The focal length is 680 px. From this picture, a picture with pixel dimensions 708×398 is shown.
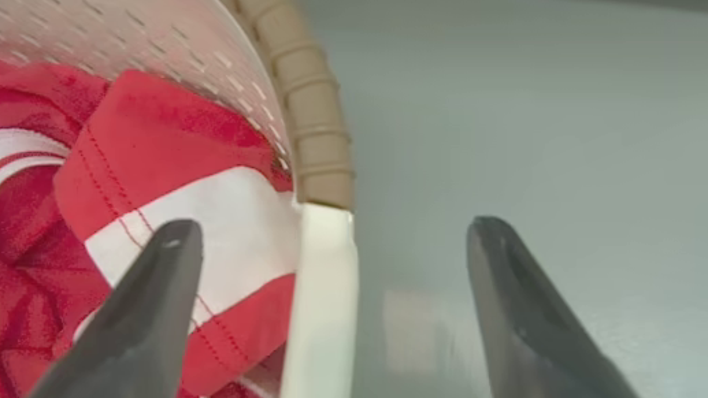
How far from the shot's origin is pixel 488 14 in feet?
0.86

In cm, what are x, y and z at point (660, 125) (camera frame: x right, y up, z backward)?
(11.2, 2.7, -24.5)

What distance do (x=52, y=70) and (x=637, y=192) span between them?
196 mm

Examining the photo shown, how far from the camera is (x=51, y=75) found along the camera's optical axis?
186mm

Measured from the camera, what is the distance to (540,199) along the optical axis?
0.807ft

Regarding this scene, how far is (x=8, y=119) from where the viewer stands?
0.18 meters

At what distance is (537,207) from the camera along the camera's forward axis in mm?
245

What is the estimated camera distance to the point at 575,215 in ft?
0.80

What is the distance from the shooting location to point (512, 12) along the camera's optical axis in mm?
260

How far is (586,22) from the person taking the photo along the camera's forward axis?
256 mm

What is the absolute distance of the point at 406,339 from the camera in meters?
0.23

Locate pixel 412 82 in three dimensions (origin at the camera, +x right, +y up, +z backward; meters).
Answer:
(0.023, 0.044, -0.260)

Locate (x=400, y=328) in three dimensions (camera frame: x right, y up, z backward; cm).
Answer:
(1.6, -4.5, -23.2)
